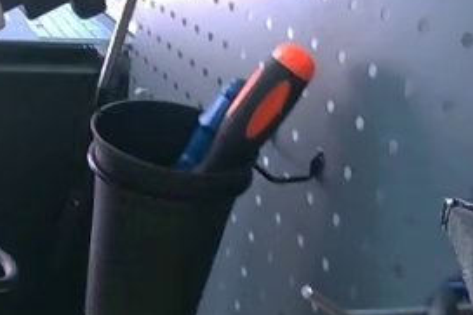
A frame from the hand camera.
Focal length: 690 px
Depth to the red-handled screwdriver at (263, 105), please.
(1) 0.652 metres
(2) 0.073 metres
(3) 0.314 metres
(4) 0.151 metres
3

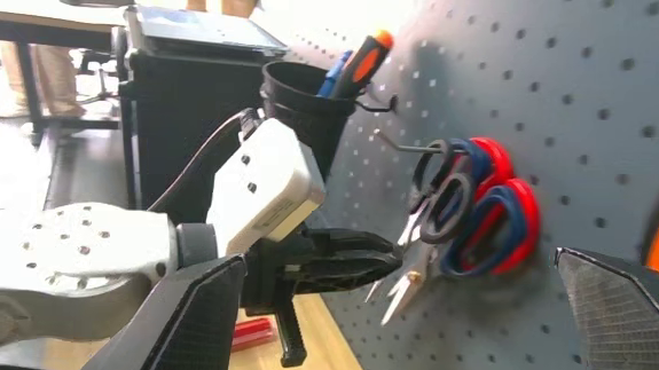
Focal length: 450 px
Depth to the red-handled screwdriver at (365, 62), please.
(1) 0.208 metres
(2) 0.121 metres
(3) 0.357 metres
3

